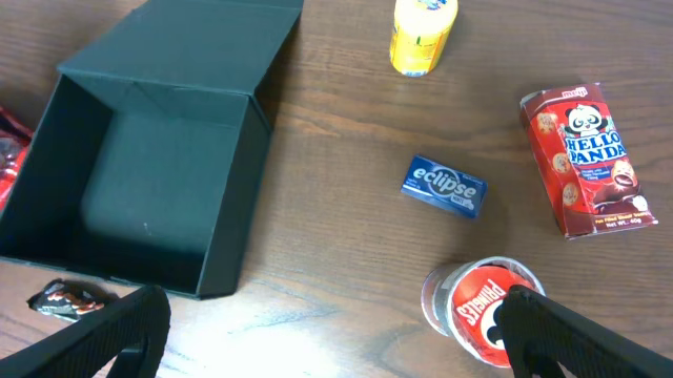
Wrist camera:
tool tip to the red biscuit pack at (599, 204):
12.3 inches
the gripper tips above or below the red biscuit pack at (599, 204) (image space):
below
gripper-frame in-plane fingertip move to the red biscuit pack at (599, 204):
right by 9.2 inches; down by 2.6 inches
